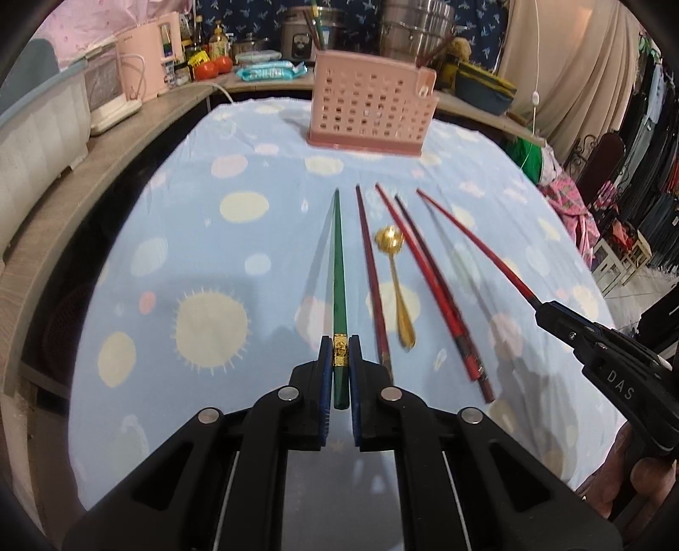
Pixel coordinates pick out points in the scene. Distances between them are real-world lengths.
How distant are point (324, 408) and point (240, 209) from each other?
9.29 inches

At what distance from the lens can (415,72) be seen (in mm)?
265

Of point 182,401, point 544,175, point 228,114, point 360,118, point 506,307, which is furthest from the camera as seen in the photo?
point 544,175

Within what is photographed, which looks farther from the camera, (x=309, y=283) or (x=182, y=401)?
(x=309, y=283)

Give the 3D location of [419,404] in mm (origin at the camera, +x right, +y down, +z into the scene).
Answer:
(24, 38, 68)

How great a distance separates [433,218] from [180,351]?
0.931ft

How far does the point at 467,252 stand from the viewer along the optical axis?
26.1 centimetres

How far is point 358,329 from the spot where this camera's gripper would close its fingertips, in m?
0.067

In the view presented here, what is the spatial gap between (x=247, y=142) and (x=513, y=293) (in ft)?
1.329

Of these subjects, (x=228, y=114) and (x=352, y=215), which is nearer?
(x=352, y=215)

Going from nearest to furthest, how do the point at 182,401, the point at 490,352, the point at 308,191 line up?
the point at 182,401, the point at 490,352, the point at 308,191

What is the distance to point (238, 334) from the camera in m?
0.180

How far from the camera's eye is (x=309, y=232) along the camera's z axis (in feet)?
0.810

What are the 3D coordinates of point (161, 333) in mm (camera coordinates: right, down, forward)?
(-141, 46, 168)

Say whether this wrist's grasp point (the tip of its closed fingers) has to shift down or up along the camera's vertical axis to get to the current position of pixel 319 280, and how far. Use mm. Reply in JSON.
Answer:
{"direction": "up", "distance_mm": 30}

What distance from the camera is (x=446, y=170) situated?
0.364 metres

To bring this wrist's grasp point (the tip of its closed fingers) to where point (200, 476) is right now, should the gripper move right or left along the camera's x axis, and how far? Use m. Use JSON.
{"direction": "left", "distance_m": 0.031}

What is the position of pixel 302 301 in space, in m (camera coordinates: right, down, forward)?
(-0.030, 0.021, 0.203)

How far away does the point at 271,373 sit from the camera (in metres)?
0.167

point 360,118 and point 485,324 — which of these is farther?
point 360,118

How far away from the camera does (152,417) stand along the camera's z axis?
0.424ft

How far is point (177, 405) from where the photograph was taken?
0.458ft

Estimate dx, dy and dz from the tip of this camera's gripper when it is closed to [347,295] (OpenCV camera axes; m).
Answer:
(0.006, -0.018, 0.081)

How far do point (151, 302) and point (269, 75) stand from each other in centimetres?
70.2

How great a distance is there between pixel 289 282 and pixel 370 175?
0.188 m

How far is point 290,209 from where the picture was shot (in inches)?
10.33
